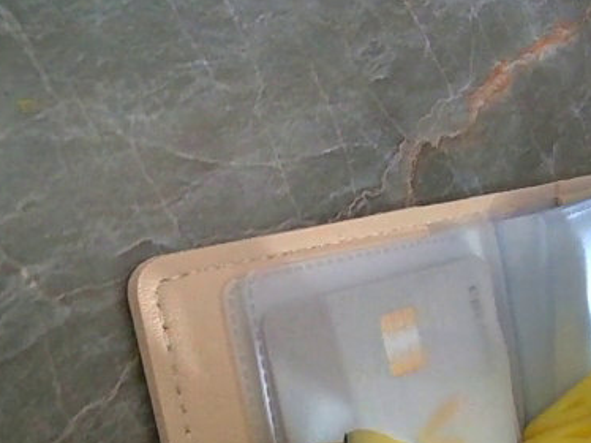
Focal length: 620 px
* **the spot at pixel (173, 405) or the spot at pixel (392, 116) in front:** The spot at pixel (173, 405).
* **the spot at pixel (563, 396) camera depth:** 13 cm.
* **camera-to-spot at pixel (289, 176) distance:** 11 cm.
